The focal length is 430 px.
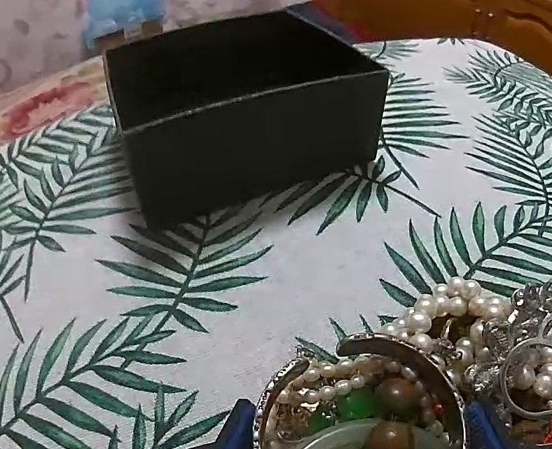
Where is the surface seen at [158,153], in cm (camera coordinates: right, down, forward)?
(-5.0, -3.0, 17.5)

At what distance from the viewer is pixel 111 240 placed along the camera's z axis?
0.666 feet

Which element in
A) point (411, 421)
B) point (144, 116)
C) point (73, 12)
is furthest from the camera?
point (73, 12)

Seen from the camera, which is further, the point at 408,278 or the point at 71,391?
the point at 408,278

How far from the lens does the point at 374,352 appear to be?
5.00 inches

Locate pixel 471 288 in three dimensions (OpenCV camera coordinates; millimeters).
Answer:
(68, 21, 139)

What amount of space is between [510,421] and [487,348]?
2.6 centimetres

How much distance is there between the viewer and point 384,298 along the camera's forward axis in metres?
0.169

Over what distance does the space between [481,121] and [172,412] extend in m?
0.267

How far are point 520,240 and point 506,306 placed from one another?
0.277 feet

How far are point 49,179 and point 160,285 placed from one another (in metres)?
0.130

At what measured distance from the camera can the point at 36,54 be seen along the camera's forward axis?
166.5cm

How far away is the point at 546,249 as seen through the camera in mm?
185

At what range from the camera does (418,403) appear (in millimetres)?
114

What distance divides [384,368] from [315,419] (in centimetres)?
2.7

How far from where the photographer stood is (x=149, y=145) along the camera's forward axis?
170 millimetres

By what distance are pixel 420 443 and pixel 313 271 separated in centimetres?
8.9

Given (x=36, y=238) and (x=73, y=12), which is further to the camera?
(x=73, y=12)

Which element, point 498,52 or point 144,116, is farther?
point 498,52

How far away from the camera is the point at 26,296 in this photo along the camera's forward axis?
7.16 inches

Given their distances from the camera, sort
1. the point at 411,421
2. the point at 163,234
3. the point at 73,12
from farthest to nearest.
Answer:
the point at 73,12 → the point at 163,234 → the point at 411,421

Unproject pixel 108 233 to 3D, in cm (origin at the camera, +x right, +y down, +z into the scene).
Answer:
(-8.5, 0.2, 20.7)

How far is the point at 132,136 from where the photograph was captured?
0.164 meters
